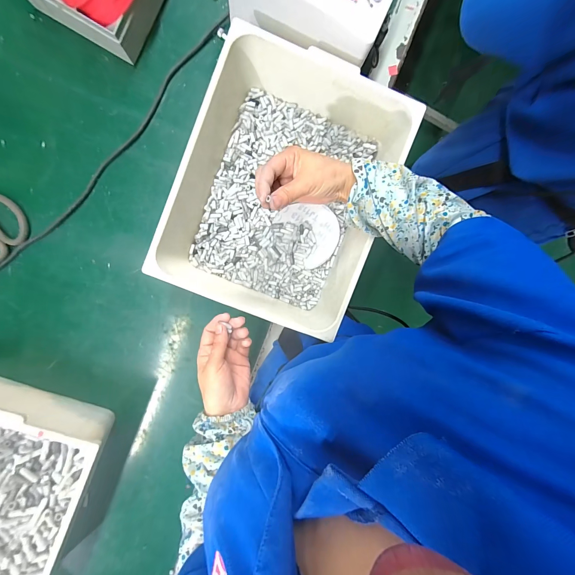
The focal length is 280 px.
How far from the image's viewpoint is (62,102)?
0.438 metres

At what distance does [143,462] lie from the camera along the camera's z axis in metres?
0.508

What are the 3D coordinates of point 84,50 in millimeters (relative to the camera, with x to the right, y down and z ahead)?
(-319, -374, 435)

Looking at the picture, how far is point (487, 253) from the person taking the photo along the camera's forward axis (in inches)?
9.89

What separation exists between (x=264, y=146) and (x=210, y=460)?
17.94 inches

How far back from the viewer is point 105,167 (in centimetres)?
45.8

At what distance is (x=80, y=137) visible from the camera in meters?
0.448

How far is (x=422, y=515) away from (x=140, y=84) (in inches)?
24.41

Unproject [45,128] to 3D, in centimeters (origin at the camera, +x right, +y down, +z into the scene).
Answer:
(-38.8, -25.4, 44.3)

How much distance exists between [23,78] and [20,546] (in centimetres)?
70.8

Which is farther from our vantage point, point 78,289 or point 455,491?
point 78,289

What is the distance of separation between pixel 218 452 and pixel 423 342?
24.7 cm

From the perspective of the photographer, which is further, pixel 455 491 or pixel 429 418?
pixel 429 418

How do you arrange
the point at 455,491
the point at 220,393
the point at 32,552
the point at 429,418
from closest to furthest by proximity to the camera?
the point at 455,491 < the point at 429,418 < the point at 220,393 < the point at 32,552

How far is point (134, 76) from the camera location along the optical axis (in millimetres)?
448

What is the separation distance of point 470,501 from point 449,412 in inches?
2.27

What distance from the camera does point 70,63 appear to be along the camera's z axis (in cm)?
43.4

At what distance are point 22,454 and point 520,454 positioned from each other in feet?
2.125

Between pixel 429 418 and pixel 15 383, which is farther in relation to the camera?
pixel 15 383

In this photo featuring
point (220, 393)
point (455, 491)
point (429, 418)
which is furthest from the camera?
point (220, 393)

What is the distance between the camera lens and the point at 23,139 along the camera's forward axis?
0.440m

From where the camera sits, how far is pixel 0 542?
40.9 cm

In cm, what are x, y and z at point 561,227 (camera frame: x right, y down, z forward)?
(45.6, -10.0, 45.7)
